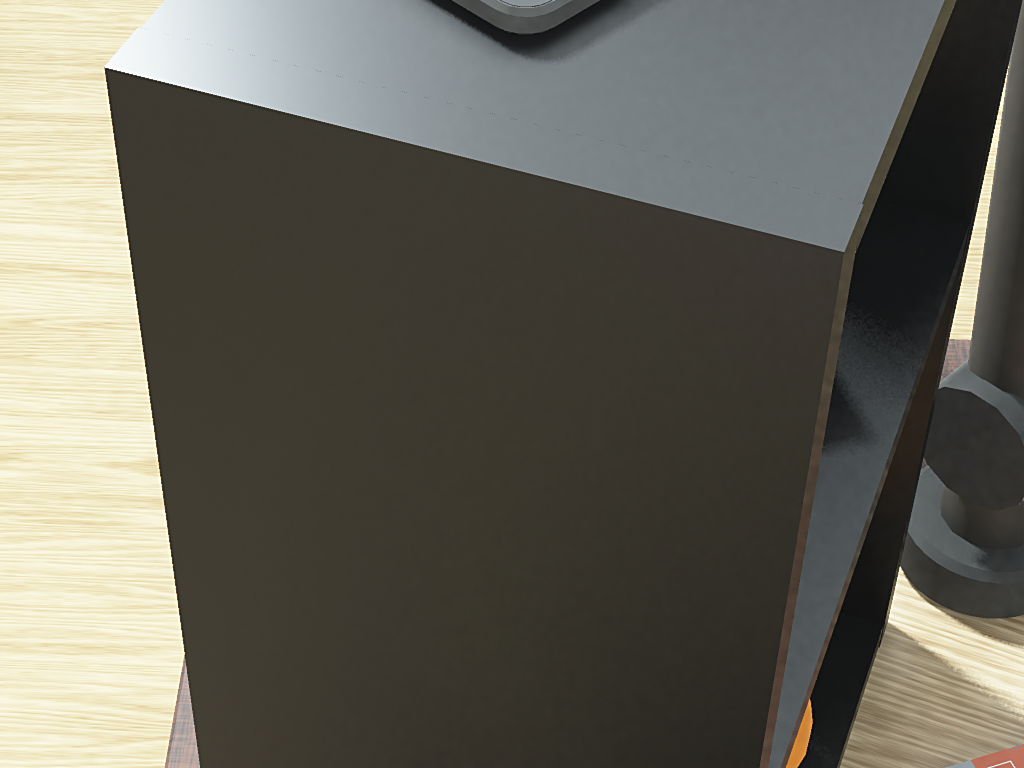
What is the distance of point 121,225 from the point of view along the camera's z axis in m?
2.637

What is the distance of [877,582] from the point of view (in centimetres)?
106.3

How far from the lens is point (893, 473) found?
101.1cm

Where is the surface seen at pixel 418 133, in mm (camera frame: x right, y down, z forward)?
(-22, -59, 519)

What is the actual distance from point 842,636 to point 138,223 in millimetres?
592

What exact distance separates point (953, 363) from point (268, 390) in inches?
28.37

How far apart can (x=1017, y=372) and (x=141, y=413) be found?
1.538m

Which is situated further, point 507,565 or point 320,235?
point 507,565

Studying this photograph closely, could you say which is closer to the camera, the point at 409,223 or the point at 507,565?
the point at 409,223

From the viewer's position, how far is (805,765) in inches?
40.20

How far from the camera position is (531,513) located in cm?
59.0

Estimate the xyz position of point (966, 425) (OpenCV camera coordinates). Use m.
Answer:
(0.214, 0.020, 1.038)

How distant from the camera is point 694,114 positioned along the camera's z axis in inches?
20.76

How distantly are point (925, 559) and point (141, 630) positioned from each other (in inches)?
49.21

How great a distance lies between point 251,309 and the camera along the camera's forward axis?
0.575 metres

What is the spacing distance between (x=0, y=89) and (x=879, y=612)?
1.995 m

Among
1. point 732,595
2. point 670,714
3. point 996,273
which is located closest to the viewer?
point 732,595

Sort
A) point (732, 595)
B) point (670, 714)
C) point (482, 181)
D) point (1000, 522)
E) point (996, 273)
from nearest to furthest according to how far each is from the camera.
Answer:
point (482, 181), point (732, 595), point (670, 714), point (996, 273), point (1000, 522)

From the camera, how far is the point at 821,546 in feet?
2.538

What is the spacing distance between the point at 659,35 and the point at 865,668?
0.575 m

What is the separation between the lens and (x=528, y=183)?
0.512 m

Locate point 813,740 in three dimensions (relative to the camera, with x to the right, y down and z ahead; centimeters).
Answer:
(14.1, 16.7, 103.1)

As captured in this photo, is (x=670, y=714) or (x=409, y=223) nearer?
(x=409, y=223)
